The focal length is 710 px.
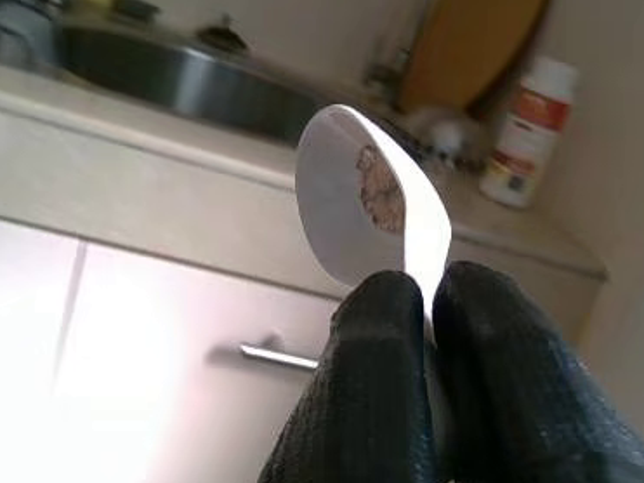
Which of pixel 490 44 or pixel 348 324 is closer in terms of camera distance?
pixel 348 324

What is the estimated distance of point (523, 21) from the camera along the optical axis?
0.797m

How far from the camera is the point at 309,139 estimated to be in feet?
0.491

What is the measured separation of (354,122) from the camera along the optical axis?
136mm

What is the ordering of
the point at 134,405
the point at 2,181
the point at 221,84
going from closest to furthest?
1. the point at 2,181
2. the point at 134,405
3. the point at 221,84

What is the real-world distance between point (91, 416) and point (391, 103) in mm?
589

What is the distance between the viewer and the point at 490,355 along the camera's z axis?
70mm

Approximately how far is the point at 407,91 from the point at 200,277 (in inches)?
20.38

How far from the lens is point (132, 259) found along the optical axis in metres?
0.524

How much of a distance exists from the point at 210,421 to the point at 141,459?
0.228 ft

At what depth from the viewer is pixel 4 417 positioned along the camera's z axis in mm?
571

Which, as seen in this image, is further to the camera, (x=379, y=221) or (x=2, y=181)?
(x=2, y=181)

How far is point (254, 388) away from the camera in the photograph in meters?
0.582

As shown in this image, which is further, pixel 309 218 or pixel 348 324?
pixel 309 218

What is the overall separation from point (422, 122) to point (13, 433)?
50.2 centimetres

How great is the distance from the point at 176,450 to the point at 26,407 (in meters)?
0.123

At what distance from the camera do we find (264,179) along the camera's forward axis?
1.666ft

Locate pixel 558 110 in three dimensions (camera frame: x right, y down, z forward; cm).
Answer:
(22.3, -12.3, 64.8)

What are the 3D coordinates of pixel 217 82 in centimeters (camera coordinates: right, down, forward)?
(-13.5, -20.9, 93.8)

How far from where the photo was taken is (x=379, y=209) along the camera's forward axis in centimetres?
13.2

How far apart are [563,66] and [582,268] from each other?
19.8 cm

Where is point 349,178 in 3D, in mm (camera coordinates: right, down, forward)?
(6, -13, 140)

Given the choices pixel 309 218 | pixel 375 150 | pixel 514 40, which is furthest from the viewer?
pixel 514 40
